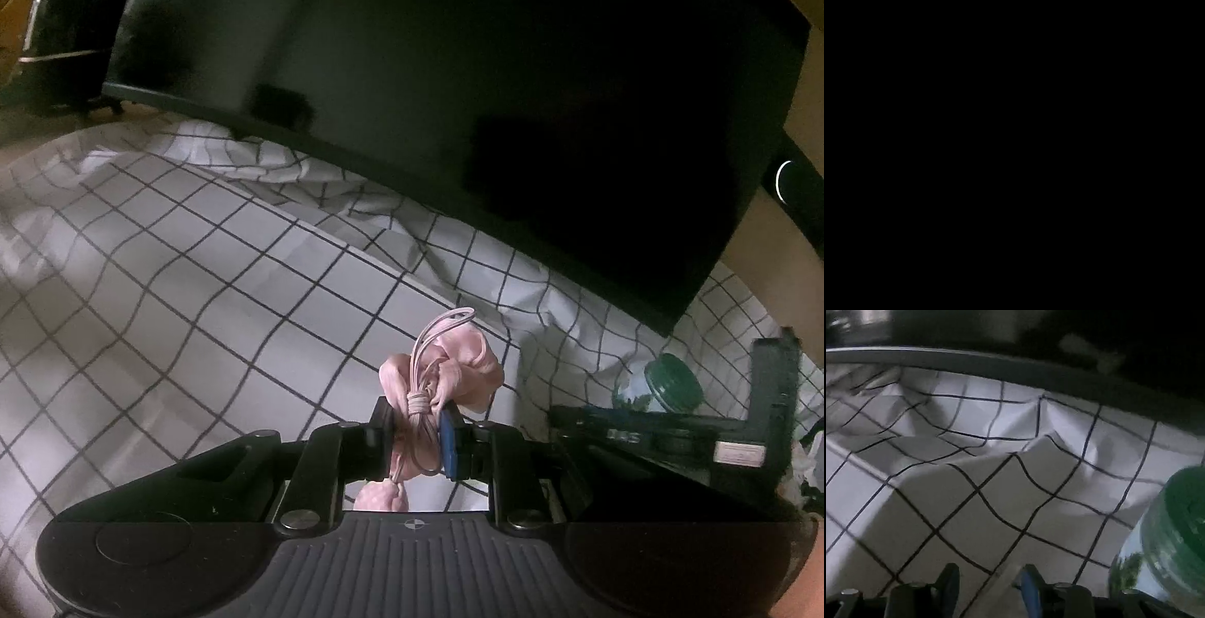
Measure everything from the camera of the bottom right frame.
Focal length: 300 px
Query: From where this photo was taken, how far away is the grid cloth @ (944,501)?
Result: Looks like 19.4 cm.
Query: Compare the depth of the spot at pixel (853,376) and the spot at pixel (841,582). Which is farther?
Result: The spot at pixel (853,376), I'd say.
Query: The spot at pixel (934,415) is less than 59 cm from camera, true? Answer yes or no.
Result: yes
Query: How far into the scene is the spot at pixel (937,476), counting from the camera?
Result: About 19.5 cm.
Query: If you stretched a string from the spot at pixel (965,464) straight to the grid cloth @ (944,501), how long would it be?
Result: Looks like 3.0 cm.
